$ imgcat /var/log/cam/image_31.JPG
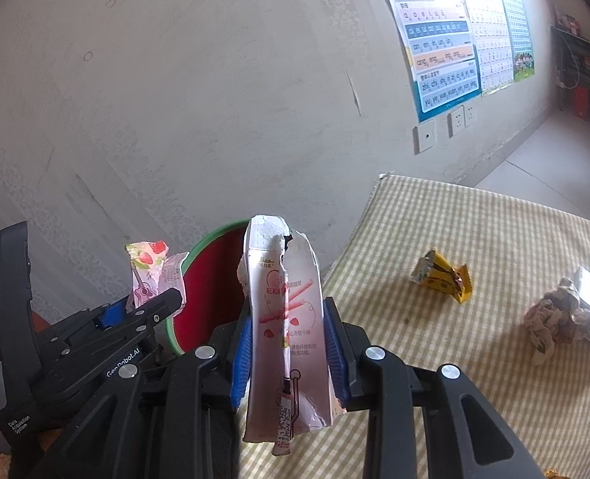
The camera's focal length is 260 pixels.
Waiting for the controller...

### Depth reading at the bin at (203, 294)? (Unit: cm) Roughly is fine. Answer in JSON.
{"value_cm": 43}

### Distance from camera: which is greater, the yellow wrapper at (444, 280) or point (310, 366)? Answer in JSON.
{"value": "yellow wrapper at (444, 280)"}

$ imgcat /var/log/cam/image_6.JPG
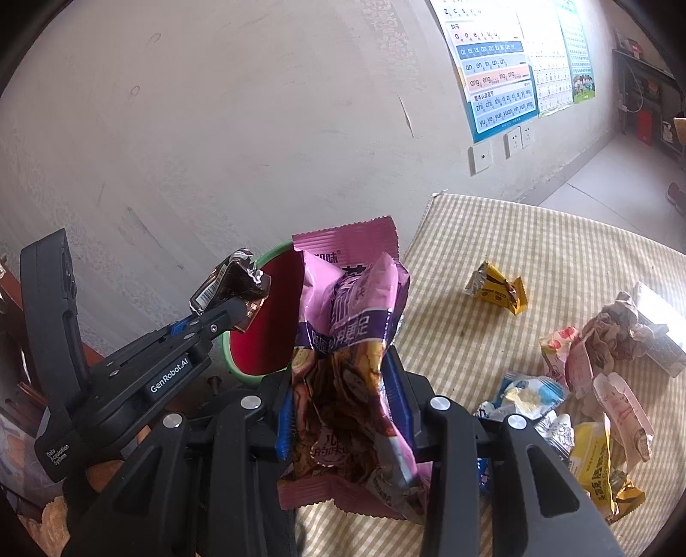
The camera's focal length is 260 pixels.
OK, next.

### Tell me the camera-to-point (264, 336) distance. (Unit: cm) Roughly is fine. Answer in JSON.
{"value_cm": 46}

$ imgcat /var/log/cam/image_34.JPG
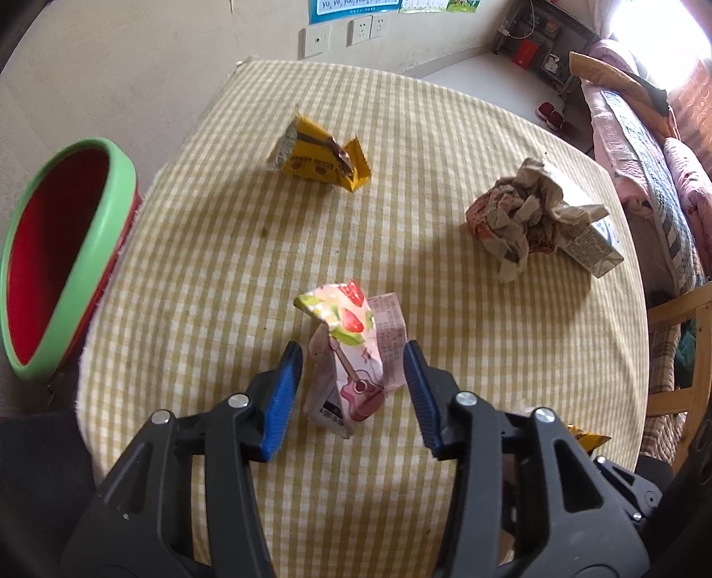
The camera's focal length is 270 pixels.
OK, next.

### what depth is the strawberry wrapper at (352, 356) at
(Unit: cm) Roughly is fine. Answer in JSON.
{"value_cm": 11}

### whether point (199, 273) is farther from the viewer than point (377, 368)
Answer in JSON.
{"value": true}

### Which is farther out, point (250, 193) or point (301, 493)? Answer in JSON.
{"value": "point (250, 193)"}

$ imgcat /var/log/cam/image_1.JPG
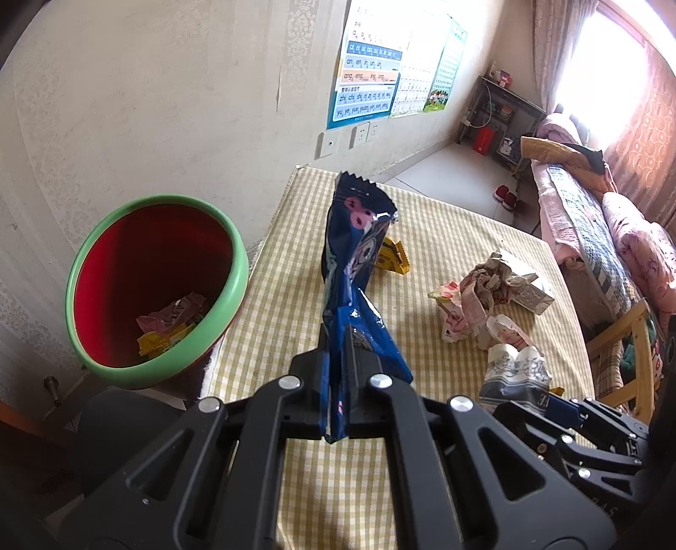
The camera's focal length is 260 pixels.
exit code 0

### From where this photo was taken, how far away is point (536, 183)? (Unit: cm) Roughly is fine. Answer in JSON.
{"value_cm": 96}

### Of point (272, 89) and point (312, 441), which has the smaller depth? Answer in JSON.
{"value": "point (312, 441)"}

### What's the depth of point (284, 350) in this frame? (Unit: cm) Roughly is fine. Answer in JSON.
{"value_cm": 22}

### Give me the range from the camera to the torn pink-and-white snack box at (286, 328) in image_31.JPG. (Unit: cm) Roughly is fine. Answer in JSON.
{"value_cm": 10}

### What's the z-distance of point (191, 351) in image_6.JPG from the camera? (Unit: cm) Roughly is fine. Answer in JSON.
{"value_cm": 10}

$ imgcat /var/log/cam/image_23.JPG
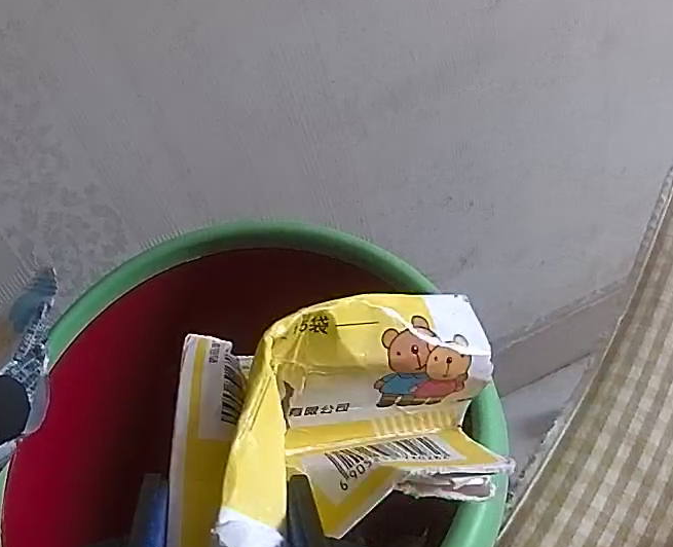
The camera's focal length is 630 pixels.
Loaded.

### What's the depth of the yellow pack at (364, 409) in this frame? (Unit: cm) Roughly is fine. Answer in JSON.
{"value_cm": 15}

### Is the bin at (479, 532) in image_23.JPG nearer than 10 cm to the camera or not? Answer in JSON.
{"value": false}

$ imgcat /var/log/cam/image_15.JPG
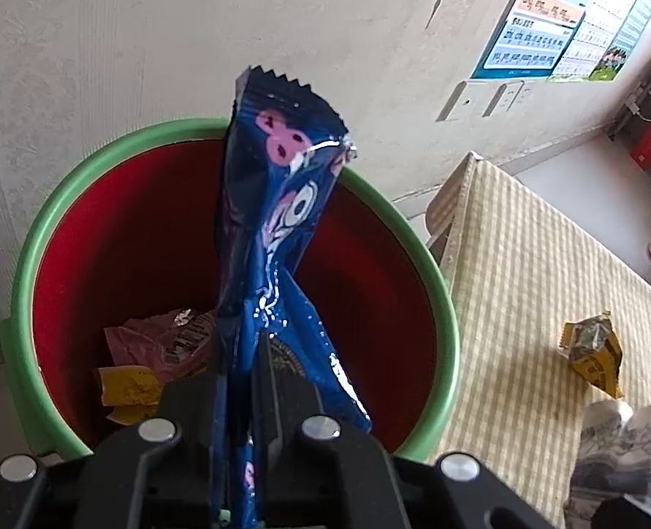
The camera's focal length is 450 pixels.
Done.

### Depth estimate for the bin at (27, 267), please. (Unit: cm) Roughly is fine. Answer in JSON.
{"value_cm": 18}

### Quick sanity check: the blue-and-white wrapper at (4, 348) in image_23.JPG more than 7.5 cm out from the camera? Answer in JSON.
{"value": true}

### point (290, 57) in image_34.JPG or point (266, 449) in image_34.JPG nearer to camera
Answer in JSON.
{"value": "point (266, 449) in image_34.JPG"}

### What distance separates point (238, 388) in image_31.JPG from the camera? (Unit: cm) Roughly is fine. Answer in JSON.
{"value_cm": 7}

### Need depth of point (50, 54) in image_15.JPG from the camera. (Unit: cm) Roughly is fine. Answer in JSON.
{"value_cm": 27}

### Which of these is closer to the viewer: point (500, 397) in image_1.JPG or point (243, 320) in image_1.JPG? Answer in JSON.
{"value": "point (500, 397) in image_1.JPG"}

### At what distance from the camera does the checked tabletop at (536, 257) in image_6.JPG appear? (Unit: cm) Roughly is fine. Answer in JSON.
{"value_cm": 26}

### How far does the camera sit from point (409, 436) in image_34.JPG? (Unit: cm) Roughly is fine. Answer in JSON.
{"value_cm": 13}

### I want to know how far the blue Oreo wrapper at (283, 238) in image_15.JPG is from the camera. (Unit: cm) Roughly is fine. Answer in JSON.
{"value_cm": 11}

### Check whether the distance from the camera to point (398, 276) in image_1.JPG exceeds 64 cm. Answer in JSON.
{"value": false}

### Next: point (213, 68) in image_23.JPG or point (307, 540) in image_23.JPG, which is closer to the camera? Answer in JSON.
{"value": "point (307, 540) in image_23.JPG"}

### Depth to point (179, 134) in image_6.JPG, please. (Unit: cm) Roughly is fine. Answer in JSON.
{"value_cm": 34}

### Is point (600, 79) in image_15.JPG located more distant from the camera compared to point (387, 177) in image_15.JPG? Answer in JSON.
{"value": true}

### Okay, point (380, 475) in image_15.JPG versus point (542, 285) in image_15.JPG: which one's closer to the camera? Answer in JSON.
{"value": "point (380, 475) in image_15.JPG"}

